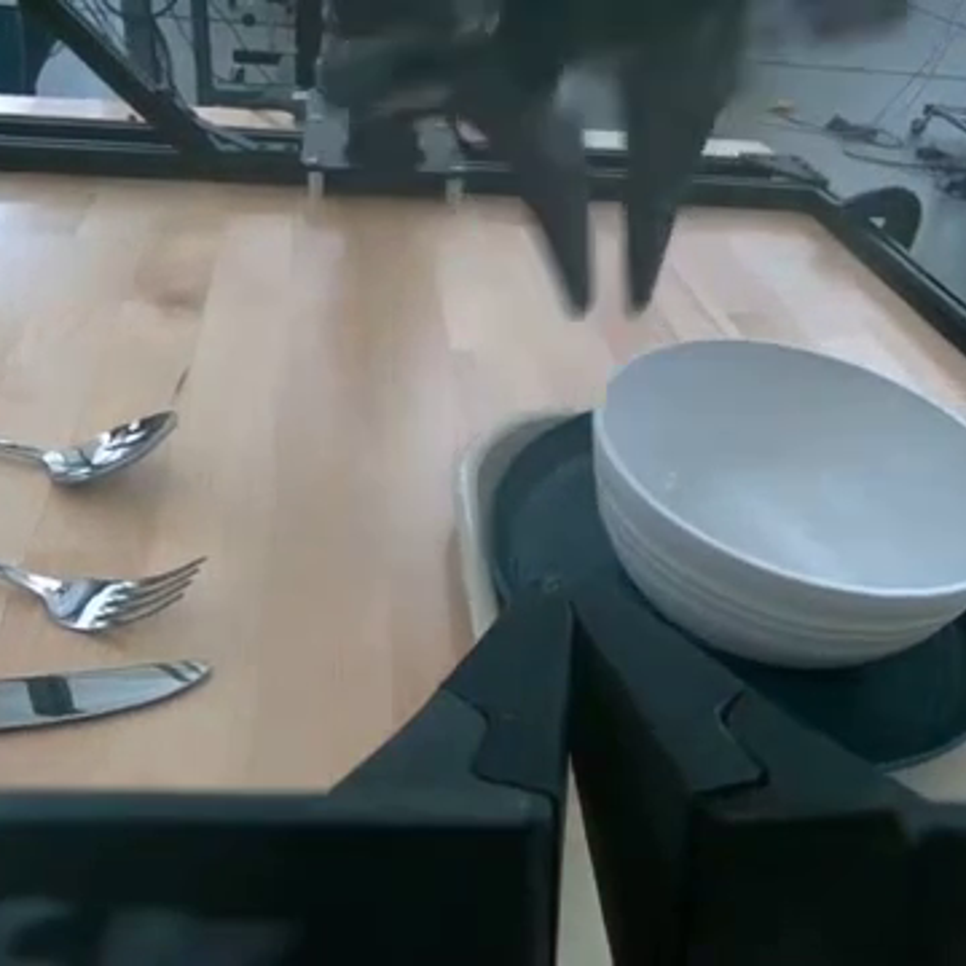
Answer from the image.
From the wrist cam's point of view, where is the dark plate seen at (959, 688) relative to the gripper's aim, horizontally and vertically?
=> Right by 0.157 metres and down by 0.116 metres
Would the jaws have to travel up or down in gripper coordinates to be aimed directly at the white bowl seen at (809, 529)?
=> Down
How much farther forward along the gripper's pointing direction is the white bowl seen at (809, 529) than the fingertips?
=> 0.237 metres
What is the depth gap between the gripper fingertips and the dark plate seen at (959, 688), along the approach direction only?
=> 0.159 metres
